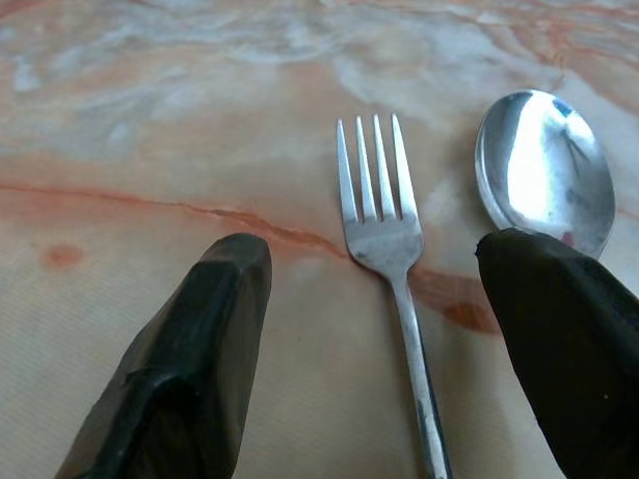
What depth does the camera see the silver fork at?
129 millimeters.

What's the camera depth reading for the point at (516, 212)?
117 millimeters.

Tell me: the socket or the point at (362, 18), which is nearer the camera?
I don't see any socket in this image.

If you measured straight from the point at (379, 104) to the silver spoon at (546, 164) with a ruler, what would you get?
70 millimeters.

